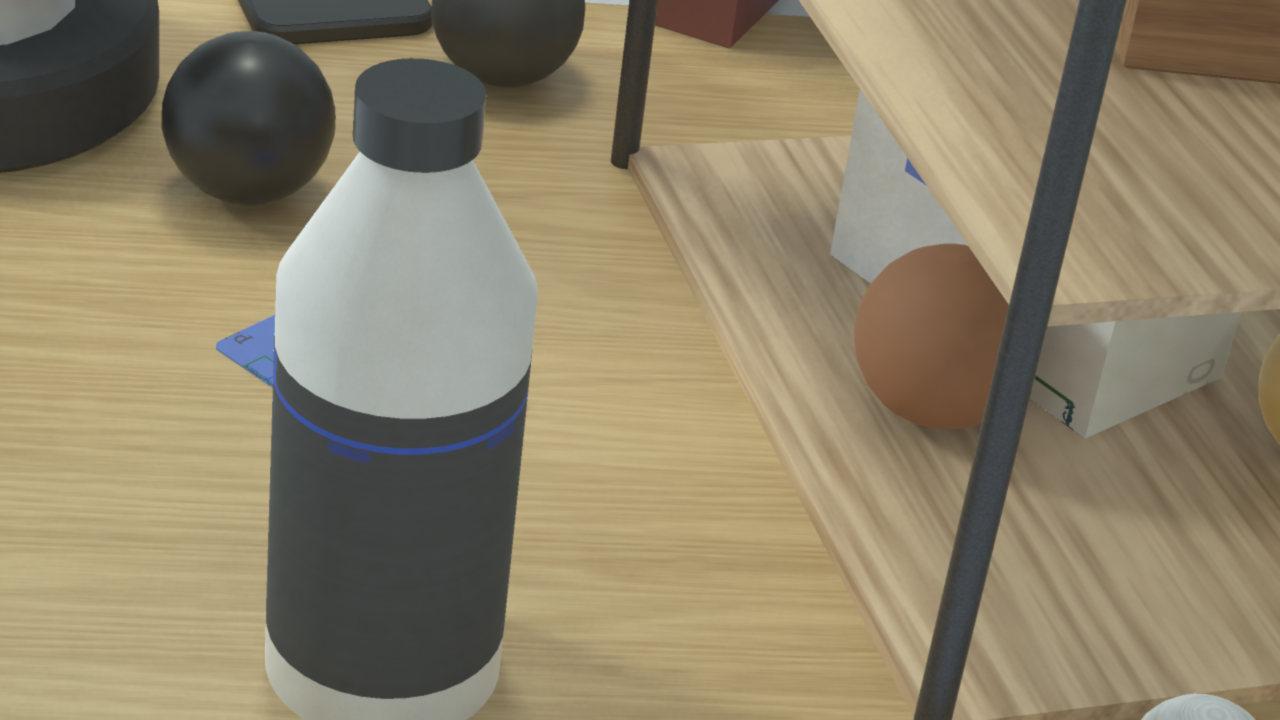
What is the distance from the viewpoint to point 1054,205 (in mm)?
572

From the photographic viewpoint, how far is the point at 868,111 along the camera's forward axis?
2.688 feet

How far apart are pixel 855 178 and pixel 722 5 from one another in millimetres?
165

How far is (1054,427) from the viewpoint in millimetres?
789

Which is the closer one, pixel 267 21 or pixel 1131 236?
pixel 1131 236

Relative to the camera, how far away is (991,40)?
0.704m

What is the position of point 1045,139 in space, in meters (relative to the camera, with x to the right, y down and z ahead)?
(0.106, -0.058, 0.660)

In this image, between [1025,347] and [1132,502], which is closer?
[1025,347]

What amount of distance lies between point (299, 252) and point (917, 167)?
163 mm

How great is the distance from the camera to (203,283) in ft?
2.669

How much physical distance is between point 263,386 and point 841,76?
30.4cm

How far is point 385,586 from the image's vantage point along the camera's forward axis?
62.2 cm

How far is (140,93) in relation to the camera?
2.896 feet

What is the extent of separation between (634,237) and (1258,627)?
0.847 feet

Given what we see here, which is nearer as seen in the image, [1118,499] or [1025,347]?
[1025,347]

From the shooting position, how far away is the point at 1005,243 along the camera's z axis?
2.019ft

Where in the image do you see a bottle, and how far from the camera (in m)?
[398,417], 0.592 m

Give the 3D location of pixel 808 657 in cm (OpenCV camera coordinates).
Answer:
(4.6, 8.2, 69.7)
